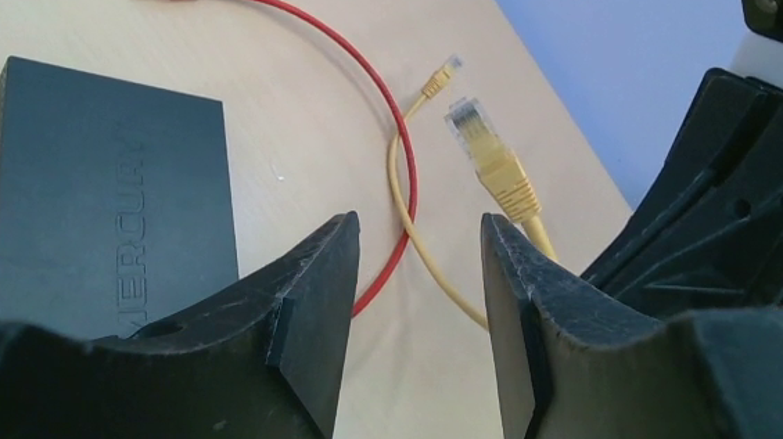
> Please say distance from gripper finger tip until the black plastic switch box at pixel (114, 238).
165 mm.
